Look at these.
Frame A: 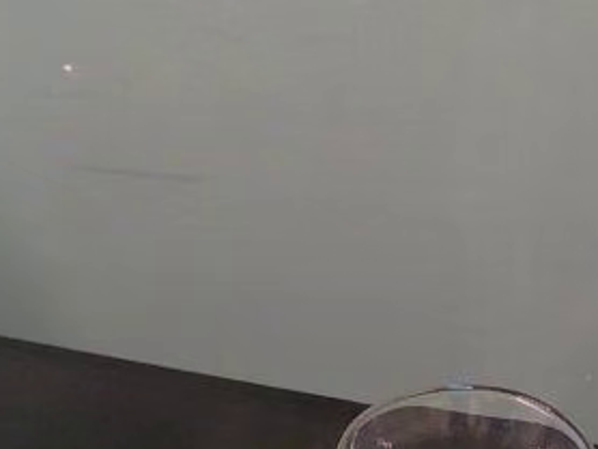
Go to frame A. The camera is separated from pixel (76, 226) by 77.9 cm.
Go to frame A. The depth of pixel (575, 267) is 62.7 cm.
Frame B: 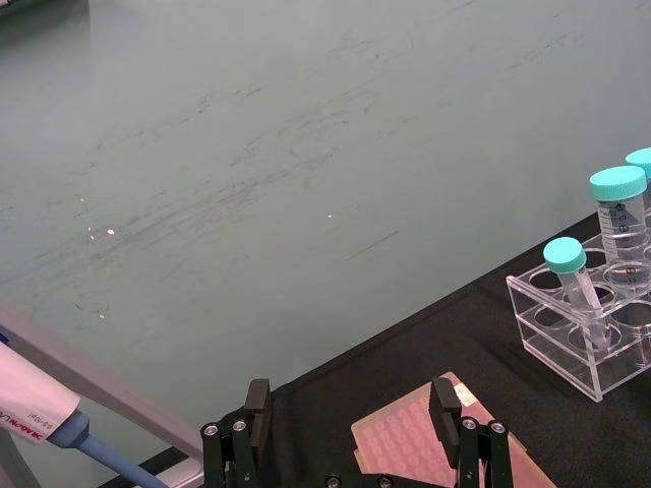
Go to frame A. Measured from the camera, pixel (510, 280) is 65.3 cm away.
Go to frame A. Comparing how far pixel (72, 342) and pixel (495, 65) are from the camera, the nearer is pixel (495, 65).
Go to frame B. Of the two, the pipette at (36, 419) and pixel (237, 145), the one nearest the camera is the pipette at (36, 419).
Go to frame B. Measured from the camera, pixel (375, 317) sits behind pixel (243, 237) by 9.9 cm.
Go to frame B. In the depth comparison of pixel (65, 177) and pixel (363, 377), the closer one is pixel (363, 377).
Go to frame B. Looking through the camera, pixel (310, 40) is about 61.1 cm away.
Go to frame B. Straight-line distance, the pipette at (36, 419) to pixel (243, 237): 43.0 cm.
